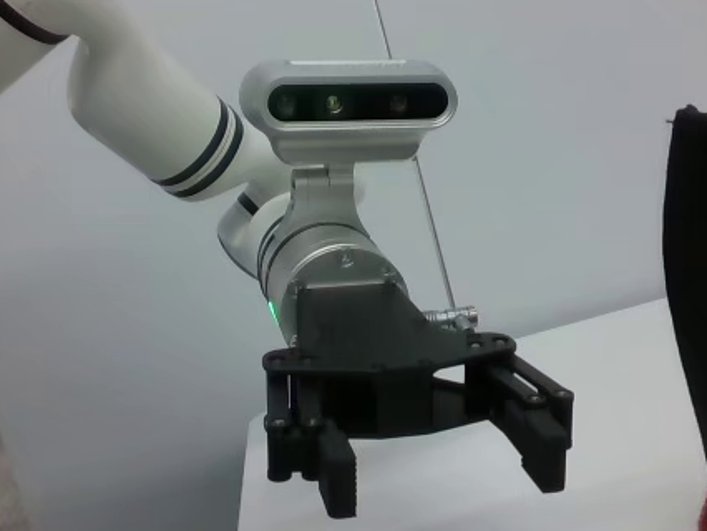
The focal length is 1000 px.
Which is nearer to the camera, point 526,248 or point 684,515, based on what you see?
point 684,515

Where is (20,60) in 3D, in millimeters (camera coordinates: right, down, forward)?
(-151, -93, 459)

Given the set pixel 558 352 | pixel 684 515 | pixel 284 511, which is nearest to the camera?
pixel 684 515

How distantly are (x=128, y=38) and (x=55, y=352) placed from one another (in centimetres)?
39.5

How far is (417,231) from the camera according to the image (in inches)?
32.54

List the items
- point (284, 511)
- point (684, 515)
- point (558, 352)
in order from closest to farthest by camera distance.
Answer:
1. point (684, 515)
2. point (284, 511)
3. point (558, 352)

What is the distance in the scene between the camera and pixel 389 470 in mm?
624

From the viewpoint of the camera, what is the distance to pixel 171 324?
0.82m

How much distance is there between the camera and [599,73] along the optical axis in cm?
82.0

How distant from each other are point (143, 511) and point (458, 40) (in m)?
0.46

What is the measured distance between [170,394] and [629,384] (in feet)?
1.22

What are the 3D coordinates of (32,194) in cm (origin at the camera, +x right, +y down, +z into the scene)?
(-25.1, -5.6, 79.3)

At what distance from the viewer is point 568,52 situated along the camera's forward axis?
2.671ft

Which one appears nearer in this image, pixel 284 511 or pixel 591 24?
pixel 284 511

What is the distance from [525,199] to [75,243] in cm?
36.5

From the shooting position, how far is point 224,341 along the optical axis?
82.6cm

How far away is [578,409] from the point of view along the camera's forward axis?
2.104 feet

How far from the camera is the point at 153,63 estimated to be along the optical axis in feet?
1.65

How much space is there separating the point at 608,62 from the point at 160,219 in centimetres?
38.7

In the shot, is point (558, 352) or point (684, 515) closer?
point (684, 515)

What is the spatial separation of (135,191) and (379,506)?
1.154ft

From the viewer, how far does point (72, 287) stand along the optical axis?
2.651 ft

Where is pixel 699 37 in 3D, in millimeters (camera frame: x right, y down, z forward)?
(286, -189, 823)
